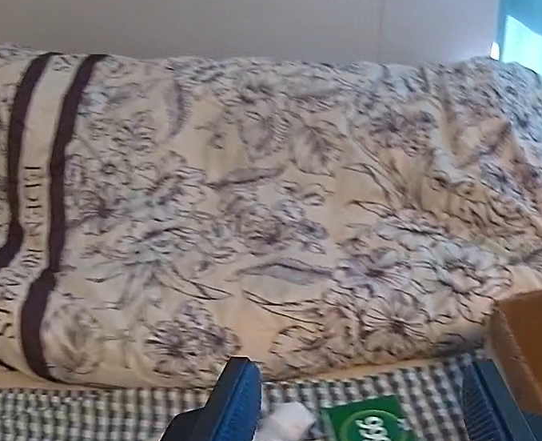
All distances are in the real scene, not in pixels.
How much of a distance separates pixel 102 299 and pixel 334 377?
1.058 feet

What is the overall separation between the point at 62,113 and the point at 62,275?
0.971ft

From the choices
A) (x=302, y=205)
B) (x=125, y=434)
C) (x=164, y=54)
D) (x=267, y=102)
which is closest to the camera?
(x=125, y=434)

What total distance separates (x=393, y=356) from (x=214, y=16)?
37.78 inches

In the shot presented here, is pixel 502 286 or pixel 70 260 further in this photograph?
pixel 70 260

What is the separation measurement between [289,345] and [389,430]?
182mm

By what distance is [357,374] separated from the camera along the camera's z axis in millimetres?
588

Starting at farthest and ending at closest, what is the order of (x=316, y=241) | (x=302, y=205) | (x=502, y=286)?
(x=302, y=205) > (x=316, y=241) > (x=502, y=286)

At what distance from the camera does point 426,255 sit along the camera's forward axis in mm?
630

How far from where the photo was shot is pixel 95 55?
947 mm

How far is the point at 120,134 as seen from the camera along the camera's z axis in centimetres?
81.2

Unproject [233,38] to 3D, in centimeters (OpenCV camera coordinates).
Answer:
(-10.7, -46.2, 120.6)

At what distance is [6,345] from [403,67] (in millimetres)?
831

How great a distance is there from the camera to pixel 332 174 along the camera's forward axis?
0.758 m

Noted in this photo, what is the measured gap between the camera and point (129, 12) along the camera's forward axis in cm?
116.3

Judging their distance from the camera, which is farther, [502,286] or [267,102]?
[267,102]

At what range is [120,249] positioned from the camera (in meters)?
0.724

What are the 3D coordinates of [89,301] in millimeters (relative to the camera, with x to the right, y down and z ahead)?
(-248, 105, 632)

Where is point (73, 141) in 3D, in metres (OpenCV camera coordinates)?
(-0.343, -0.136, 0.796)

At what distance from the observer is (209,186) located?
795 mm

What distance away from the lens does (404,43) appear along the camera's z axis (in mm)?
1215

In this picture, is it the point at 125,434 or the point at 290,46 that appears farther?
the point at 290,46

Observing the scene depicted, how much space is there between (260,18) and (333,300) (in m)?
0.860
